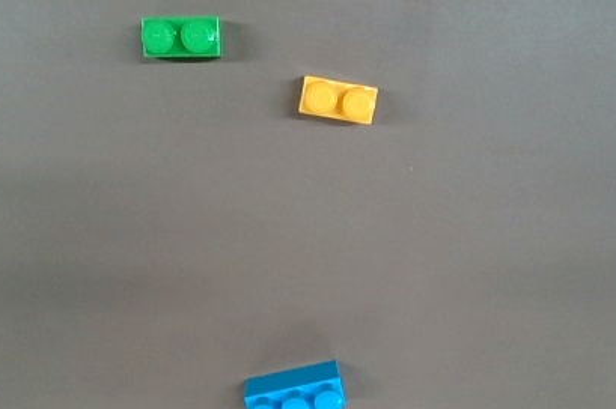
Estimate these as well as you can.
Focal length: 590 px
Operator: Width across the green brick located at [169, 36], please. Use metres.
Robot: My estimate is 0.032 m.
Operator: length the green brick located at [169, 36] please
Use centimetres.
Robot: I make the green brick located at [169, 36] about 6.2 cm.
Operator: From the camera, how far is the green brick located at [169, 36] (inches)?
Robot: 18.1 in or so.
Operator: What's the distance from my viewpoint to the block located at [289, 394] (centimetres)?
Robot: Estimated at 55.5 cm.
